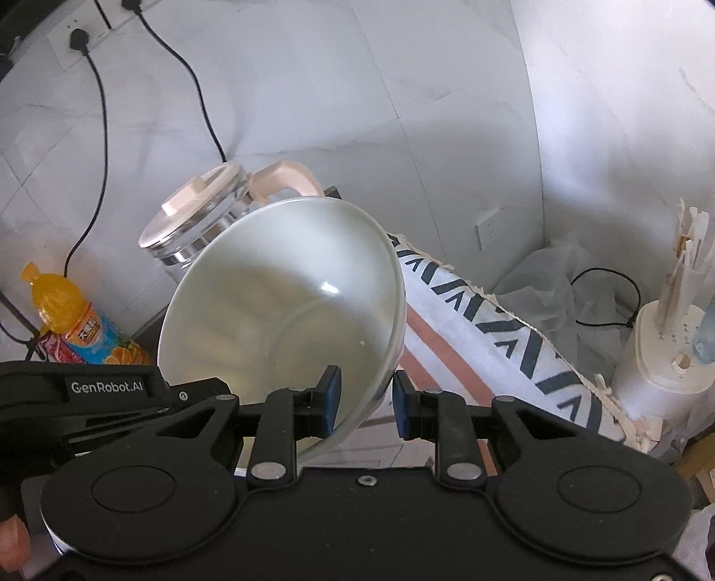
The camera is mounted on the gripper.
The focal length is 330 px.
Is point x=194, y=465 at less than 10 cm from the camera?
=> yep
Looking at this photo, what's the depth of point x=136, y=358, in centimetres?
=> 44 cm
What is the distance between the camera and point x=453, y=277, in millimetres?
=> 368 mm
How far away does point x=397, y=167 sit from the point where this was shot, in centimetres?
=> 58 cm
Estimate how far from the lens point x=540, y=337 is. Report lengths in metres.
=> 0.27 m
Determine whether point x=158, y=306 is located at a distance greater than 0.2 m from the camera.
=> yep
